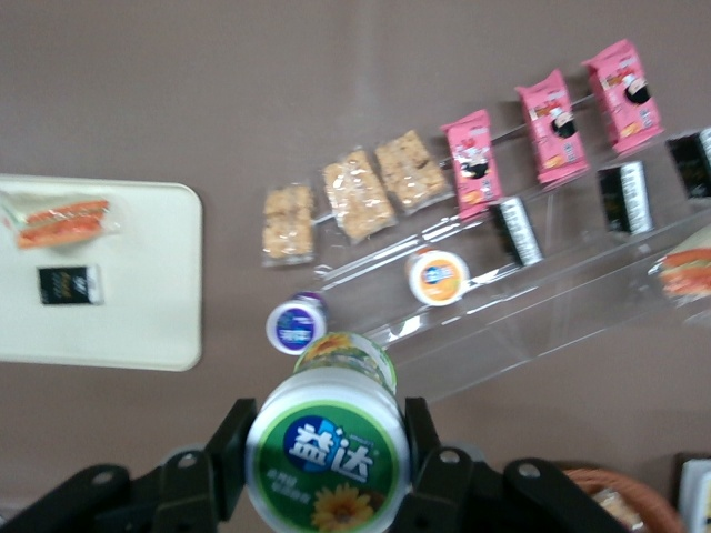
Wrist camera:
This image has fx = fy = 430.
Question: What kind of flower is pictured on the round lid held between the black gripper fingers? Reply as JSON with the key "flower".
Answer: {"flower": "sunflower"}

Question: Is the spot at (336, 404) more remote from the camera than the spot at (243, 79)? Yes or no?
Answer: no

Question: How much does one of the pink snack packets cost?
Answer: The photo doesn't show a price for the pink packets, so I can't tell.

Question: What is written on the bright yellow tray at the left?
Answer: The tray at the left is white, not yellow, and no writing is visible on it.

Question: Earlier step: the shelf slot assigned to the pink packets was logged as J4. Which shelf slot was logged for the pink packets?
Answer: The pink packets were logged to slot J4.

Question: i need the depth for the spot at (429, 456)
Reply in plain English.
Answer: About 10.5 centimetres from the camera.

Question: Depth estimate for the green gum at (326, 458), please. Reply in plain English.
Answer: That's 13.2 centimetres.

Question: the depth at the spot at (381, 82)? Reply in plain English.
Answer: Close to 57.4 centimetres.

